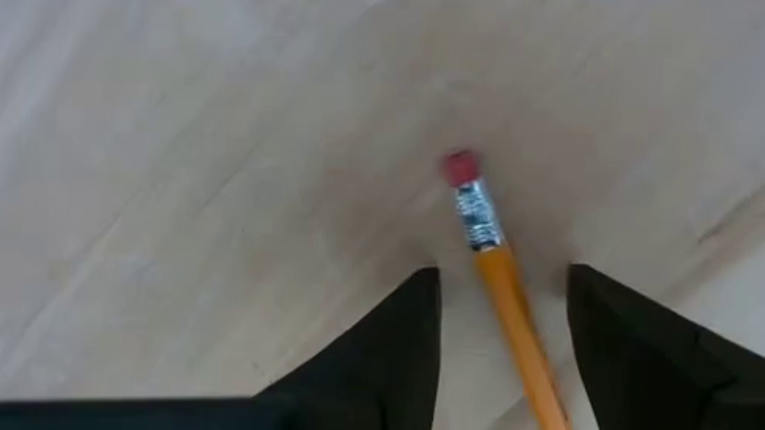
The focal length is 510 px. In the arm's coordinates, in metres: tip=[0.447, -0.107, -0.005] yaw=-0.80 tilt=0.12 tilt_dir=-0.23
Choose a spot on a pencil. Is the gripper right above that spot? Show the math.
Pencil: at (498, 283)
Going straight down, the gripper lands at: (498, 283)
Offset right in the image ≈ -0.001 m
Offset up in the image ≈ 0.003 m
Image right, in the arm's axes = (cos(yaw), sin(yaw)) = (cos(-0.80), sin(-0.80)) = (0.697, -0.717)
Image up, in the arm's axes = (-sin(yaw), cos(yaw)) = (0.717, 0.697)
Move = offset right × image right + offset up × image up = -0.001 × (0.697, -0.717) + 0.003 × (0.717, 0.697) = (0.001, 0.003) m
Target = tip + move = (0.447, -0.107) + (0.001, 0.003) = (0.448, -0.104) m
Distance to move = √(0.001² + 0.003²) = 0.003 m
Lined up (within 0.02 m)? 0.003 < 0.02, so yes
